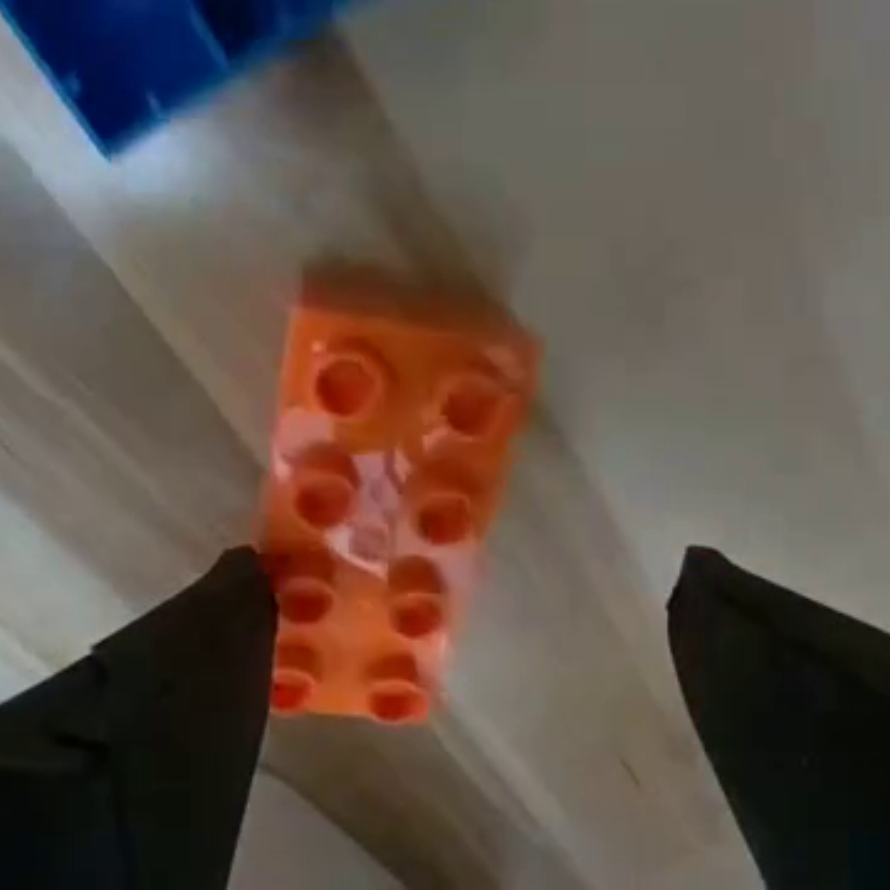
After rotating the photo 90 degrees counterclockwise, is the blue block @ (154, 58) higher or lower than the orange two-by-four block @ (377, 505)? lower
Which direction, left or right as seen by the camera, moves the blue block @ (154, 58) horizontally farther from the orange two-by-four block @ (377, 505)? left
